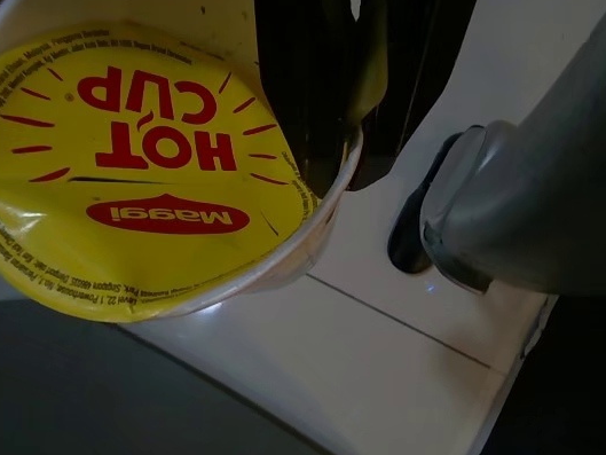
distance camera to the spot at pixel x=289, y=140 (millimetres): 87
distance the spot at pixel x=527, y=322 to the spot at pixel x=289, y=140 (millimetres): 613
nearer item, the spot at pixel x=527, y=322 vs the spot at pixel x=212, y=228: spot at pixel x=212, y=228
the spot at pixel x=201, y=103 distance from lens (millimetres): 134
